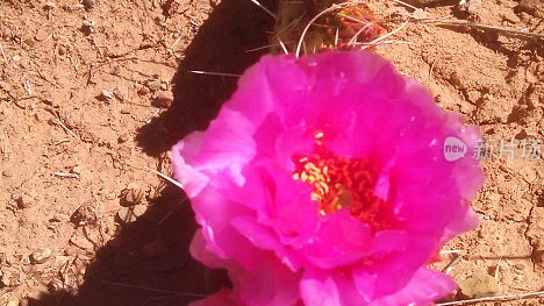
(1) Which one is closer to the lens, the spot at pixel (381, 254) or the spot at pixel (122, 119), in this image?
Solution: The spot at pixel (381, 254)
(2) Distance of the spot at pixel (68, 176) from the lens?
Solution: 11.9 in
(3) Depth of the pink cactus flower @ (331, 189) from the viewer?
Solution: 8.7 in
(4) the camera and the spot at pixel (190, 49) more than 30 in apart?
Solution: No
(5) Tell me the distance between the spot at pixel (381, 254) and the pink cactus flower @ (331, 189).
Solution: 0.9 in
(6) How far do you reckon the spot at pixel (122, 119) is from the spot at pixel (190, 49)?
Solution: 1.4 in
